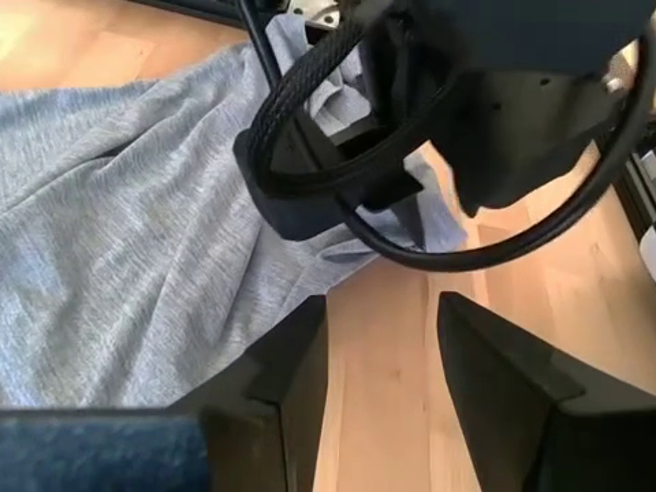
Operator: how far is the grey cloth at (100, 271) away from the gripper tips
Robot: From the end effector fingertips to the grey cloth at (100, 271) it is 19.4 centimetres.
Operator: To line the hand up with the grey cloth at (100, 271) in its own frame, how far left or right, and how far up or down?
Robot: Aligning the claw with the grey cloth at (100, 271) in the gripper's own frame takes 14.2 centimetres to the left and 4.2 centimetres down.
